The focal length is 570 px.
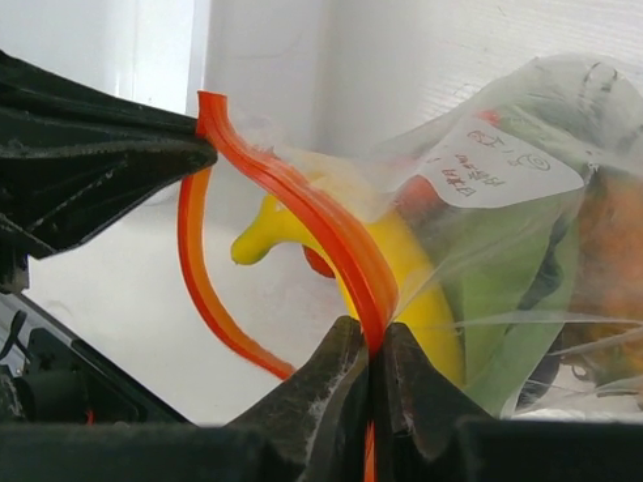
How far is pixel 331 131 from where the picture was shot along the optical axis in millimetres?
433

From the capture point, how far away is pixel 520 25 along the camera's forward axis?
350 mm

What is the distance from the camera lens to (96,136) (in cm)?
21.9

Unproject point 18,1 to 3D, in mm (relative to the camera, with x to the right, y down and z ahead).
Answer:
(-252, -202, 508)

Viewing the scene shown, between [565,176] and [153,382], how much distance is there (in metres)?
0.43

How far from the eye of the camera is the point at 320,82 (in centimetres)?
43.7

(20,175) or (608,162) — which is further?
(608,162)

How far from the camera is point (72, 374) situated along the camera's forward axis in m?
0.62

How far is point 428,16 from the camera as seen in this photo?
0.39m

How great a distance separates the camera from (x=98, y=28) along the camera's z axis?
0.55 meters

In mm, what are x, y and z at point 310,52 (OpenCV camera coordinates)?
(-6, -140, 426)

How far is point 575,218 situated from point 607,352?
7.7 cm

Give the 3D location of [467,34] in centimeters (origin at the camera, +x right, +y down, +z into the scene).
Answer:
(9.9, -13.8, 37.0)

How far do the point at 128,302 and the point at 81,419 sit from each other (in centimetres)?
13.5

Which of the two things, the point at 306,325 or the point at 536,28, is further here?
the point at 306,325

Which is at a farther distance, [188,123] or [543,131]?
[543,131]

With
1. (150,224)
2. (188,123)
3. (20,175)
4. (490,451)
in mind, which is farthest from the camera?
(150,224)

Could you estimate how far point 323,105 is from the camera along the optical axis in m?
0.44

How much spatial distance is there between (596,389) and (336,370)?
26.2cm

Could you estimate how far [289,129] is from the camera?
0.42m

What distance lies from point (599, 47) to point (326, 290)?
0.832 ft

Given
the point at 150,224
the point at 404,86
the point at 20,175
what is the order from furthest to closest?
1. the point at 150,224
2. the point at 404,86
3. the point at 20,175

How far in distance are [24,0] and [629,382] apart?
1.813 feet
